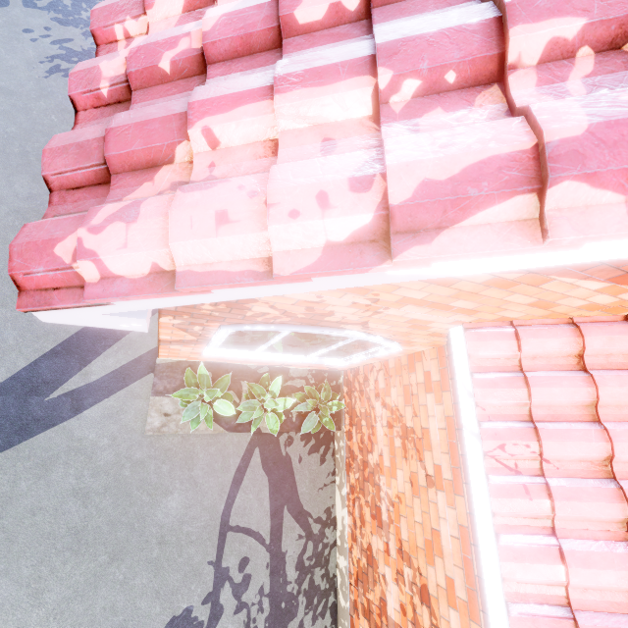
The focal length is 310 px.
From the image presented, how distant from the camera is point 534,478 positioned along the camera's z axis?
2.25 m

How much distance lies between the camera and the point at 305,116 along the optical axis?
1.24 metres

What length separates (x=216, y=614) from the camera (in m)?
4.04

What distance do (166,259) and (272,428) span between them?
12.6ft

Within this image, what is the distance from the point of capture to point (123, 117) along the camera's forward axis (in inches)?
59.7

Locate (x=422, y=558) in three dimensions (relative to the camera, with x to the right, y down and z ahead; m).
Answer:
(1.17, 2.65, 3.40)

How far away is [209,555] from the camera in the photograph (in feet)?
13.7

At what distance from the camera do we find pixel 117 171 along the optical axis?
1.50 m

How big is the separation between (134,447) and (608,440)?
493 centimetres

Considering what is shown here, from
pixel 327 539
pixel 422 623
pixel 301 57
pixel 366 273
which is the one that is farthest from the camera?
pixel 327 539

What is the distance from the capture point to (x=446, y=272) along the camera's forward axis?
1072 millimetres

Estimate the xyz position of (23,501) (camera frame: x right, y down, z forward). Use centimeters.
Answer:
(-332, 214, 358)

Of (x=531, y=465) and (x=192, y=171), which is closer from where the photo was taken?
(x=192, y=171)

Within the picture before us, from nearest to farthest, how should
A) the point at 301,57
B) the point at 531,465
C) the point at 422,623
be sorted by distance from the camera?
the point at 301,57 < the point at 531,465 < the point at 422,623

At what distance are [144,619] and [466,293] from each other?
5.11 meters

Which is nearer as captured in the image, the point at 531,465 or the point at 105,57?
the point at 105,57

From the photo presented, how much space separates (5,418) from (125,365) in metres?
1.32

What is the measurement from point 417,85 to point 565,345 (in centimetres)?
229

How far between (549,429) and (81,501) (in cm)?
497

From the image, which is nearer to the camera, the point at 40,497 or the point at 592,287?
the point at 592,287

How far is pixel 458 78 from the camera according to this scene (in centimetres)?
110

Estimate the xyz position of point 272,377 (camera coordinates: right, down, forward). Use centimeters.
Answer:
(-66, 100, 498)

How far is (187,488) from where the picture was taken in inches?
169
